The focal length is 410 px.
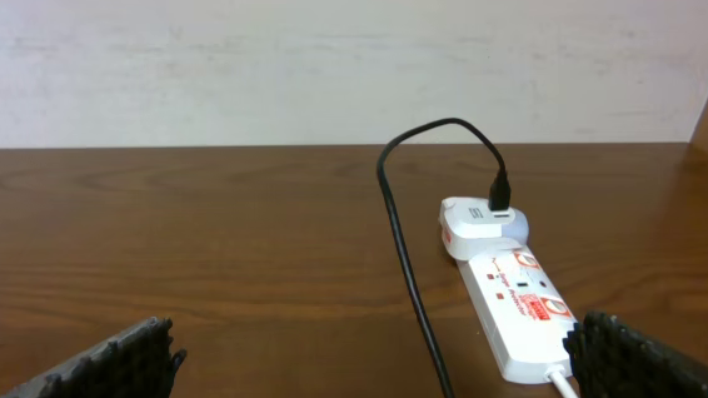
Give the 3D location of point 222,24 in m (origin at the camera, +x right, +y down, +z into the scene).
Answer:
(-0.169, -0.224, 0.526)

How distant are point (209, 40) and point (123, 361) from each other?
0.53 metres

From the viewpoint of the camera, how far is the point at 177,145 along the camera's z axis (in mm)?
608

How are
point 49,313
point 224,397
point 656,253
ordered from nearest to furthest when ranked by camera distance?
point 224,397, point 49,313, point 656,253

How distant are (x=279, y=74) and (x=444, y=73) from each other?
23.1cm

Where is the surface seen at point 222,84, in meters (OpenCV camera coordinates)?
(-0.181, -0.158, 0.565)

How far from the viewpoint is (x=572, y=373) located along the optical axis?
8.6cm

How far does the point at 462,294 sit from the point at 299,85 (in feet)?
1.23

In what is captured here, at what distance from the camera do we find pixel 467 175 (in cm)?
51.8

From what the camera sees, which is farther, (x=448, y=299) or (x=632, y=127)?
(x=632, y=127)

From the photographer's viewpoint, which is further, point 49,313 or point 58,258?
point 58,258

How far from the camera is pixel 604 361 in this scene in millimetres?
77

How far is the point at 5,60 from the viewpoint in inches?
21.30

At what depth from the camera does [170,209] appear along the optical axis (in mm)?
465

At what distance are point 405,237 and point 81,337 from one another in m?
0.29

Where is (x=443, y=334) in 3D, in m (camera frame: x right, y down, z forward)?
(0.068, 0.102, 0.302)

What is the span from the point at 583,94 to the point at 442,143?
0.22 m

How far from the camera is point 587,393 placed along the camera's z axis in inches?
3.17

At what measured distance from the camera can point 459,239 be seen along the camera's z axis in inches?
13.48

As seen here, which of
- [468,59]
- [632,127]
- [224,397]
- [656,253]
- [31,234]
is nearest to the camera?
[224,397]

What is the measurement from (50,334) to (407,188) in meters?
0.37

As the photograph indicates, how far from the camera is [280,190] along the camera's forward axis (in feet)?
1.63

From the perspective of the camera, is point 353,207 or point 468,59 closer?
point 353,207
